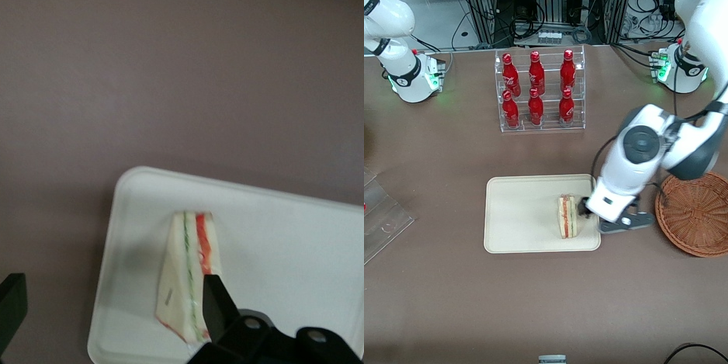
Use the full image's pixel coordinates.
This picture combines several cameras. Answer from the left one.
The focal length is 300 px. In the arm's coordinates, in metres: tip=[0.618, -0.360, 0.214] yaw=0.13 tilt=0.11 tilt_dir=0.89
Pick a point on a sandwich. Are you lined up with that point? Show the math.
Sandwich: pixel (188, 274)
Going straight down, the gripper lands at: (115, 210)
Gap right in the image ≈ 0.078 m
Gap up in the image ≈ -0.062 m
Image right, in the arm's axes = (cos(yaw), sin(yaw)) = (cos(0.13), sin(0.13)) = (0.992, 0.130)
Image up, in the arm's axes = (-sin(yaw), cos(yaw)) = (-0.130, 0.992)
Move = gap right * image right + gap up * image up = 0.078 * (0.992, 0.130) + (-0.062) * (-0.130, 0.992) = (0.085, -0.051) m
Target = tip + move = (0.618, -0.360) + (0.085, -0.051) = (0.703, -0.411) m
Distance to move = sqrt(0.085^2 + (-0.051)^2) = 0.099 m
Lined up (within 0.02 m)? 0.099 >= 0.02, so no
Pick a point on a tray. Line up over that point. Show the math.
Tray: pixel (293, 247)
Going straight down, the gripper lands at: (115, 210)
Gap right in the image ≈ 0.234 m
Gap up in the image ≈ -0.057 m
Image right, in the arm's axes = (cos(yaw), sin(yaw)) = (cos(0.13), sin(0.13)) = (0.992, 0.130)
Image up, in the arm's axes = (-sin(yaw), cos(yaw)) = (-0.130, 0.992)
Move = gap right * image right + gap up * image up = 0.234 * (0.992, 0.130) + (-0.057) * (-0.130, 0.992) = (0.240, -0.026) m
Target = tip + move = (0.618, -0.360) + (0.240, -0.026) = (0.858, -0.386) m
Distance to move = sqrt(0.240^2 + (-0.026)^2) = 0.241 m
Already lined up (within 0.02 m)? 0.241 >= 0.02, so no
